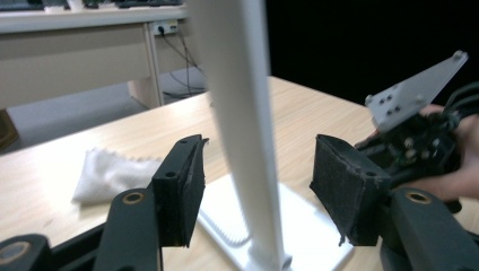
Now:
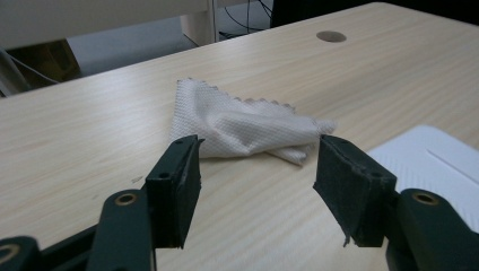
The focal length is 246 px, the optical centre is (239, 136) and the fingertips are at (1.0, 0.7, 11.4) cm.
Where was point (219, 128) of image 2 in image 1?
[112, 181]
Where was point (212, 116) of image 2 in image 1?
[108, 174]
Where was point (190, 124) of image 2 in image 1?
[88, 182]
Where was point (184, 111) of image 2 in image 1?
[86, 173]
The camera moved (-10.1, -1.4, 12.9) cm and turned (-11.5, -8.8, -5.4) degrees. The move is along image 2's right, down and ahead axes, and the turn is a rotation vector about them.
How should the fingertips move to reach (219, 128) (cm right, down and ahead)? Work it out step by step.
Same point in image 1: (112, 181)
Lens distortion: small
Without the rotation = (112, 181) rotated by (11.5, 8.8, 5.4) degrees = (157, 120)
Disparity in x = 157 - 219 = -62 px
Pixels from centre = 157 - 239 = -82 px
Depth = (focal length * move right - pixels from centre * move ahead) / disparity = (246 * (-10.1) - (-82) * 12.9) / (-62) = (-2484.6 - (-1057.8)) / (-62) = -1426.8 / (-62) = 23.0 cm
Right of the camera = (x - centre x) * depth / focal length = (219 - 239) * 23.0 / 246 = -1.9 cm
Down from the camera = (y - centre y) * depth / focal length = (128 - 136) * 23.0 / 246 = -0.7 cm
Offset = (right, down, depth) - fingertips = (-1.9, -0.7, 23.0) - (1.0, 0.7, 11.4) = (-2.9, -1.4, 11.6) cm
Would closing now pinch that exact spot? no
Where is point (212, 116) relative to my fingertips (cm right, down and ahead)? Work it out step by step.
Same point in image 1: (108, 174)
Lens distortion: small
Without the rotation = (108, 174) rotated by (11.5, 8.8, 5.4) degrees = (153, 114)
Disparity in x = 153 - 212 = -59 px
Pixels from centre = 153 - 239 = -86 px
Depth = (focal length * move right - pixels from centre * move ahead) / disparity = (246 * (-10.1) - (-86) * 12.9) / (-59) = (-2484.6 - (-1109.4)) / (-59) = -1375.2 / (-59) = 23.3 cm
Right of the camera = (x - centre x) * depth / focal length = (212 - 239) * 23.3 / 246 = -2.6 cm
Down from the camera = (y - centre y) * depth / focal length = (116 - 136) * 23.3 / 246 = -1.9 cm
Offset = (right, down, depth) - fingertips = (-2.6, -1.9, 23.3) - (1.0, 0.7, 11.4) = (-3.6, -2.6, 11.9) cm
Would closing now pinch that exact spot? no
